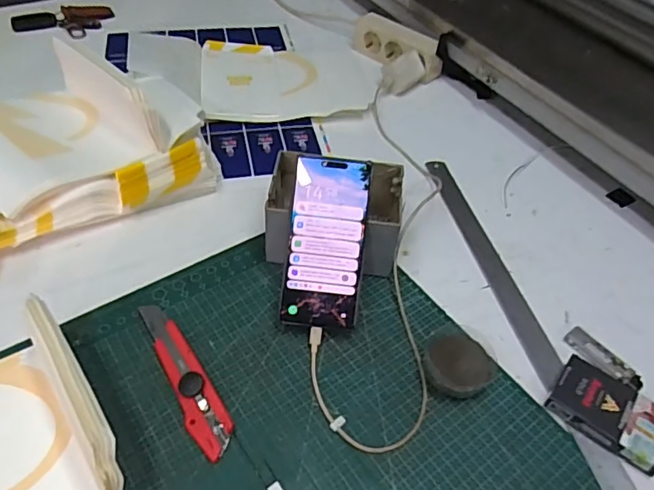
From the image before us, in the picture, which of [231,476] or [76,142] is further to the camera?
[76,142]

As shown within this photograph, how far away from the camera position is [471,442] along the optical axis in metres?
0.46

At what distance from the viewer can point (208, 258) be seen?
58.7 centimetres

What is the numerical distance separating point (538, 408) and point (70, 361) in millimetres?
403

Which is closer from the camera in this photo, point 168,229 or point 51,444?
point 51,444

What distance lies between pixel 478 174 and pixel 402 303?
0.26 m

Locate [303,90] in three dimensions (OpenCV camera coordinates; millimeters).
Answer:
(-36, -239, 818)

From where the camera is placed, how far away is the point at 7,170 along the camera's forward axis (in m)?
0.57

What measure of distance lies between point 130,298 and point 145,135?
194 mm

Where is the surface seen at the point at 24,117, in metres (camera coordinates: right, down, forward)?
(-0.360, -0.152, 0.630)

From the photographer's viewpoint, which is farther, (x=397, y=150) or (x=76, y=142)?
(x=397, y=150)

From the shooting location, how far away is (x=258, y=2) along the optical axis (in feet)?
3.49

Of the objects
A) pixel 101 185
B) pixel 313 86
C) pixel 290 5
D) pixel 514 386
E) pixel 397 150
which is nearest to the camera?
pixel 514 386

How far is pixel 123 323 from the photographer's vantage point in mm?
509

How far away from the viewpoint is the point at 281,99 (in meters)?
0.80

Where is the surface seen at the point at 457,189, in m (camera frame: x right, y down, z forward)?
(0.171, -0.072, 0.694)

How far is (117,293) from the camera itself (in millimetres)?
537

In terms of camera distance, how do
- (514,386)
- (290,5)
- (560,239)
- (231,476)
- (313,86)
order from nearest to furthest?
(231,476)
(514,386)
(560,239)
(313,86)
(290,5)

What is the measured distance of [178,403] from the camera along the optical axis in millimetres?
457

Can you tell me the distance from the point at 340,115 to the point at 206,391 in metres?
0.47

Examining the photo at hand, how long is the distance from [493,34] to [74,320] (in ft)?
2.40

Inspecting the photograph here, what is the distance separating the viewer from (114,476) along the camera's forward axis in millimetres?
365

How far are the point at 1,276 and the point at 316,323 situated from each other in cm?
33.2
